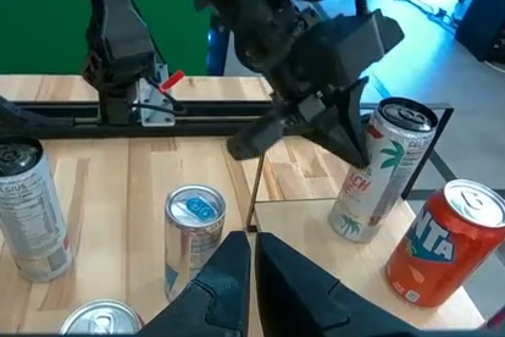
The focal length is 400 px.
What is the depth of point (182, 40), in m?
1.525
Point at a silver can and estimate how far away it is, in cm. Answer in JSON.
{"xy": [401, 122], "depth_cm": 35.6}
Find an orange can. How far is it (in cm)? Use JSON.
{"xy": [456, 232], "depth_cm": 32.1}
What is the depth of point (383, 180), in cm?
38.4
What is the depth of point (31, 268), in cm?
40.4
